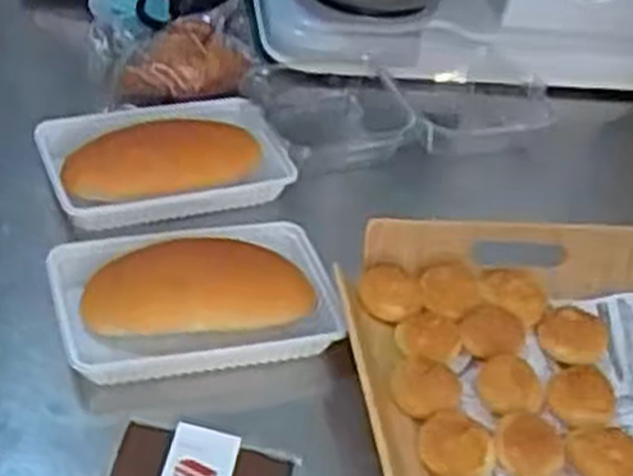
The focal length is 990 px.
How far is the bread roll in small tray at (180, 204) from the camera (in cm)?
84.3
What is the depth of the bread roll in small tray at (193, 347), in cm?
73.0
